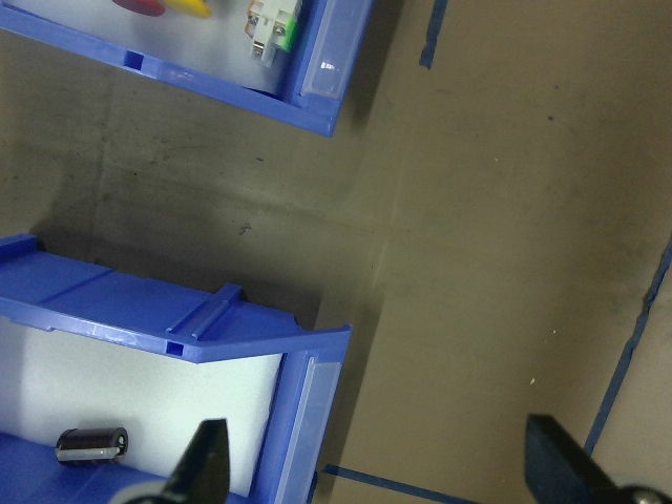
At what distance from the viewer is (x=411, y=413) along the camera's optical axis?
1.486 feet

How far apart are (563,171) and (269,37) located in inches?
10.09

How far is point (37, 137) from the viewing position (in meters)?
0.42

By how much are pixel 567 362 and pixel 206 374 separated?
320 mm

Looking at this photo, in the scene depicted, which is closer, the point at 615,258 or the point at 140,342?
the point at 140,342

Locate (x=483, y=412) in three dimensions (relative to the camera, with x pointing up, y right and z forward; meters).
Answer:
(-0.149, 0.132, 0.449)

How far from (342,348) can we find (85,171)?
271 mm

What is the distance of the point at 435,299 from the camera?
0.43 metres

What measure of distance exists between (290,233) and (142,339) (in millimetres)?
162

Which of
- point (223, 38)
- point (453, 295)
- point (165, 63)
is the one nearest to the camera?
point (165, 63)

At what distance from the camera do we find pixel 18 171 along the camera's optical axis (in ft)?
1.40

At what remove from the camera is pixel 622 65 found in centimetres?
38.3

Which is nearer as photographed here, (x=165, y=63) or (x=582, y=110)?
(x=165, y=63)

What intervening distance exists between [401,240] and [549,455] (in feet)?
0.98

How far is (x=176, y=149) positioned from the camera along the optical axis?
1.366ft

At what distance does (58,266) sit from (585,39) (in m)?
0.47

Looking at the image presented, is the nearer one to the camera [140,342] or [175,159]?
[140,342]

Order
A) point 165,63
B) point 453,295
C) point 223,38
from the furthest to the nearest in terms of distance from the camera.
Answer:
1. point 453,295
2. point 223,38
3. point 165,63

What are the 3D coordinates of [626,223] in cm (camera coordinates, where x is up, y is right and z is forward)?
(2.4, 24.0, 40.7)

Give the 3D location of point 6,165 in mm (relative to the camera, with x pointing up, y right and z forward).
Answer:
(76, -295, 427)

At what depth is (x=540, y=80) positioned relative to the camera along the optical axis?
1.275ft

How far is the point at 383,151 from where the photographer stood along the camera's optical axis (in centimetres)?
40.7

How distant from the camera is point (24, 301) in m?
0.31
